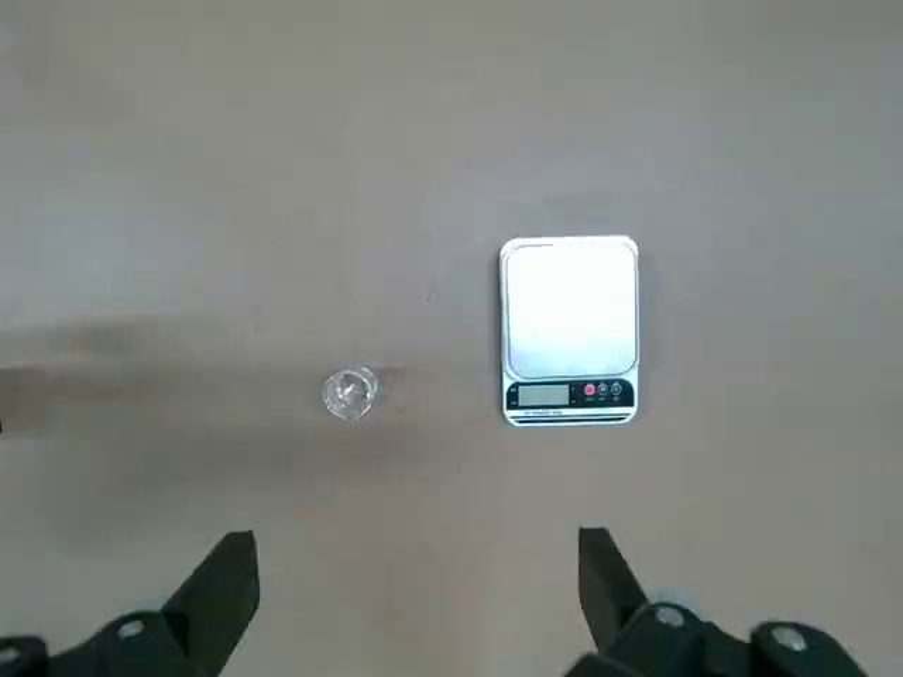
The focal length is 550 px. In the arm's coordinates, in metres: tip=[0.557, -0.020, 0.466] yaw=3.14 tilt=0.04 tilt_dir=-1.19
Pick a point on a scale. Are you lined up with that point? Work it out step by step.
Scale: at (567, 332)
Where the gripper would land: (453, 357)
Gap right in the image ≈ 0.121 m
Gap up in the image ≈ 0.029 m
Image right, in the arm's axes = (cos(yaw), sin(yaw)) = (cos(3.14), sin(3.14)) = (-1.000, 0.002)
Image up, in the arm's axes = (-sin(yaw), cos(yaw)) = (-0.002, -1.000)
Move = gap right × image right + gap up × image up = 0.121 × (-1.000, 0.002) + 0.029 × (-0.002, -1.000) = (-0.121, -0.029) m
New position = tip + move = (0.557, -0.020) + (-0.121, -0.029) = (0.436, -0.049) m
Distance to move = √((-0.121)² + (-0.029)²) = 0.124 m
Lined up (within 0.02 m)? 0.124 ≥ 0.02, so no
